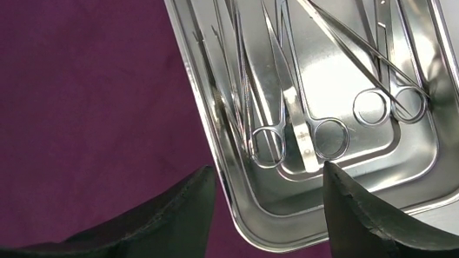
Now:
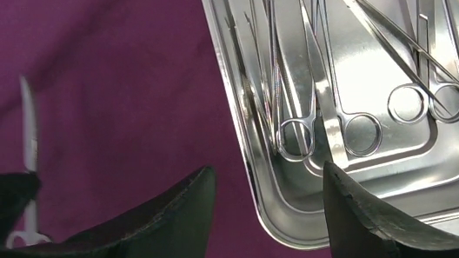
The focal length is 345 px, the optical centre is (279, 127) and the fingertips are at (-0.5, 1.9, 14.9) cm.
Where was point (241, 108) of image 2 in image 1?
[212, 118]
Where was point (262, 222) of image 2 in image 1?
[238, 229]
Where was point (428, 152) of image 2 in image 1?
[392, 152]
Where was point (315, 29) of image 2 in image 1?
[281, 40]
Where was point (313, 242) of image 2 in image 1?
[288, 245]
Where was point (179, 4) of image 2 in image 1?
[146, 19]
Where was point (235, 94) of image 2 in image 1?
[205, 105]
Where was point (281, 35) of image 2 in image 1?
[248, 46]
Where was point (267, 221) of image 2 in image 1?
[243, 227]
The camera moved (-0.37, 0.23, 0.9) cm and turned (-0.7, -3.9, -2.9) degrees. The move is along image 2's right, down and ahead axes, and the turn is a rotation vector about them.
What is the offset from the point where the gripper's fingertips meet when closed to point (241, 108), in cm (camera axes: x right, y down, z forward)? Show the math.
Match in image 1: (212, 118)
Lens distortion: small
Without the rotation = (212, 118) rotated by (0.7, 3.9, 2.9) degrees = (237, 111)
Parallax in x = 237 - 241 = -4 px, too small to triangulate
Estimated depth ≈ 20.6 cm
Right of the camera = (x - centre x) · depth / focal length = (241 - 279) · 20.6 / 345 = -2.3 cm
Down from the camera = (y - centre y) · depth / focal length = (108 - 127) · 20.6 / 345 = -1.1 cm
From the fingertips = (right, down, depth) - fingertips = (-2.3, -1.1, 20.6) - (-0.5, 1.9, 14.9) = (-1.8, -3.0, 5.7) cm
Between the fingers? no
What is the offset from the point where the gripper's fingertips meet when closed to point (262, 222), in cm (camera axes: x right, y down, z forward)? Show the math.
Match in image 1: (238, 229)
Lens distortion: small
Without the rotation = (238, 229) rotated by (0.7, 3.9, 2.9) degrees = (257, 222)
Parallax in x = 257 - 262 = -5 px, too small to triangulate
Estimated depth ≈ 20.4 cm
Right of the camera = (x - centre x) · depth / focal length = (262 - 279) · 20.4 / 345 = -1.0 cm
Down from the camera = (y - centre y) · depth / focal length = (222 - 127) · 20.4 / 345 = 5.6 cm
From the fingertips = (right, down, depth) - fingertips = (-1.0, 5.6, 20.4) - (-0.5, 1.9, 14.9) = (-0.5, 3.7, 5.5) cm
Between the fingers? no
